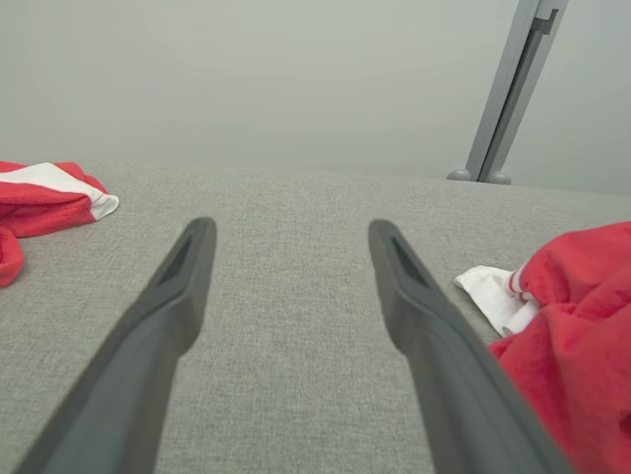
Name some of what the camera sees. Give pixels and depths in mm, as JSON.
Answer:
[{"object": "grey post", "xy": [518, 68], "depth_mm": 616}]

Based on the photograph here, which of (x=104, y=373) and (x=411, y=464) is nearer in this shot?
(x=104, y=373)

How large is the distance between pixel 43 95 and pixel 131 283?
59.0cm

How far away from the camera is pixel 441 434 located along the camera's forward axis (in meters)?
0.07

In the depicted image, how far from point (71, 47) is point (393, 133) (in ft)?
1.76

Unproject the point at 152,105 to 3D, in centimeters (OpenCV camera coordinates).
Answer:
(-27.4, -22.0, 64.5)

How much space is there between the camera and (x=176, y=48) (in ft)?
1.94

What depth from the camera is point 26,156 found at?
708 mm

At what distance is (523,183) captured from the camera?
0.72 metres

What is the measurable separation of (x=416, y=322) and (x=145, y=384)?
4.8cm

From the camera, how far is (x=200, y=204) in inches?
12.79

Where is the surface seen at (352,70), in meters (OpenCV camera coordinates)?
(0.057, -0.259, 0.605)

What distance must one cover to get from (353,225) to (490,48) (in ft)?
1.47

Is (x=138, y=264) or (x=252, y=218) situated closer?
(x=138, y=264)

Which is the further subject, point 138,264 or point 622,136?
point 622,136

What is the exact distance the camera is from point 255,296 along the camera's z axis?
0.790 ft

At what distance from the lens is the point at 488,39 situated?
573mm

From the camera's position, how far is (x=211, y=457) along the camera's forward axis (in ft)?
0.56
